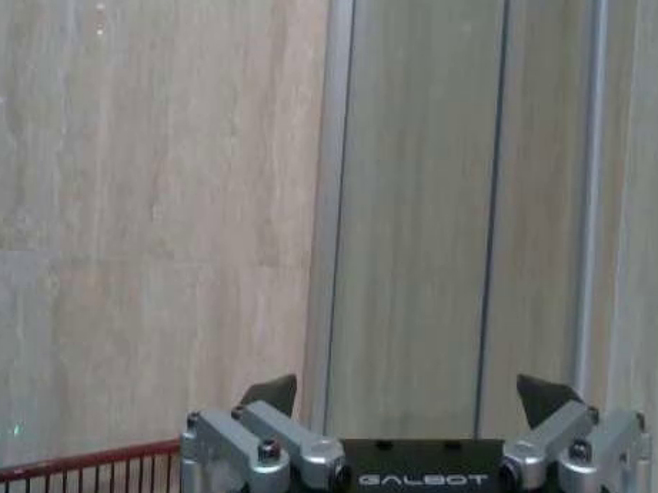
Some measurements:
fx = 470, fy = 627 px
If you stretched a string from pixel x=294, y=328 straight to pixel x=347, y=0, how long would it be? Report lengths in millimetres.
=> 418 millimetres
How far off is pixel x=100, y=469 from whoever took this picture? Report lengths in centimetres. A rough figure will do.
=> 69 centimetres
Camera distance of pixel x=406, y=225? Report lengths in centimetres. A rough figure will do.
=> 60 centimetres
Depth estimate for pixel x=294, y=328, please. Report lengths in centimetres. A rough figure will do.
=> 79 centimetres
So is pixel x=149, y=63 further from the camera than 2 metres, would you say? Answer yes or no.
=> no
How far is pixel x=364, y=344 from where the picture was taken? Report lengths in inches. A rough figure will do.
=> 26 inches
